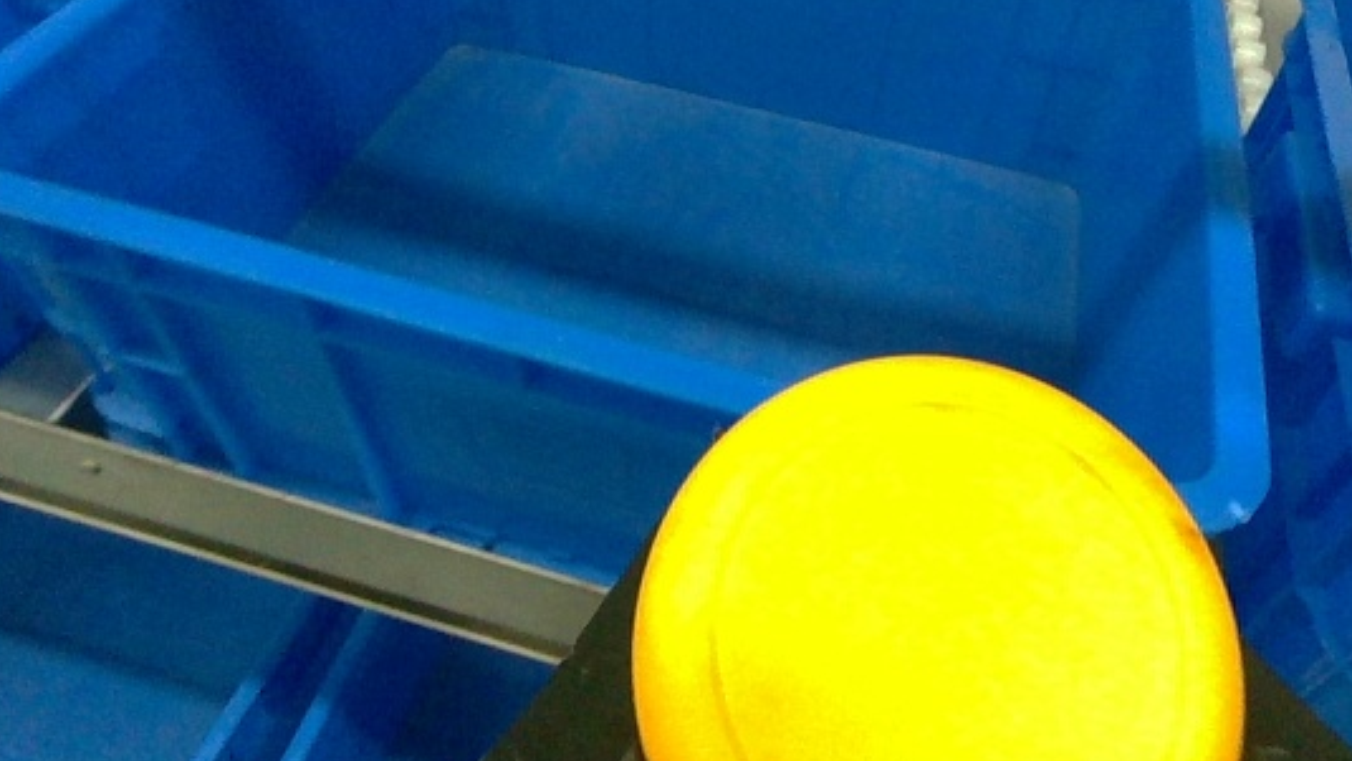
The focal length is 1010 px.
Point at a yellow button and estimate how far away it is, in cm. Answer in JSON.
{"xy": [936, 610], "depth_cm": 6.5}
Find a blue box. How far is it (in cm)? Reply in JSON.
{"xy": [521, 135], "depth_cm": 57.0}
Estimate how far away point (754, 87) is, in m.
0.587
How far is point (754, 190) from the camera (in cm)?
55.8
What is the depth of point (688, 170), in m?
0.564
